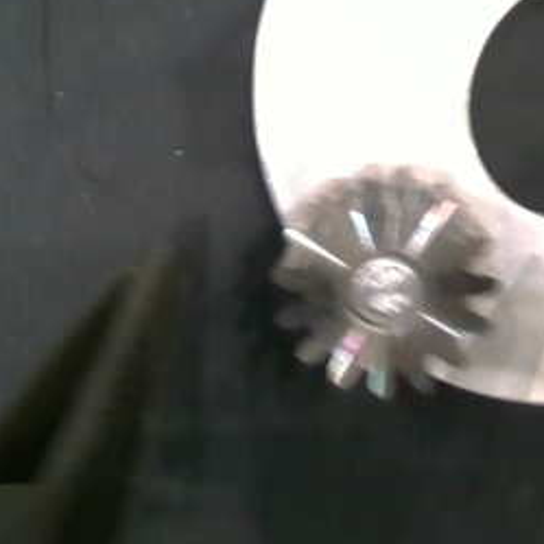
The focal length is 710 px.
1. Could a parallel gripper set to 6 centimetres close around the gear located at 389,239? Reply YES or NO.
YES
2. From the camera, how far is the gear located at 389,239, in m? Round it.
Depth: 0.13 metres.
